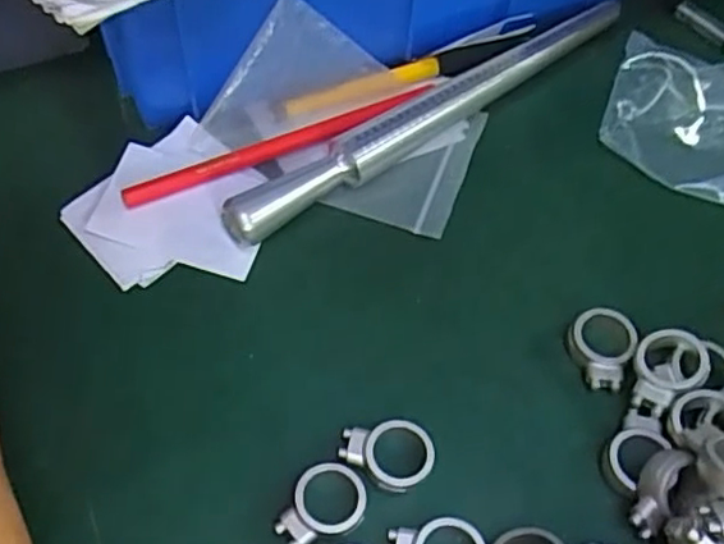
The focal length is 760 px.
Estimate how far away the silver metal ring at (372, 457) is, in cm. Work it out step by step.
Edges: (338, 455), (436, 456)
Physical size: about 3.6 cm
Apparent size = sqrt((436 - 338)^2 + (456 - 455)^2) = 98 px
Depth = focal length * physical size / apparent size = 760 * 3.6 / 98 = 27.9 cm
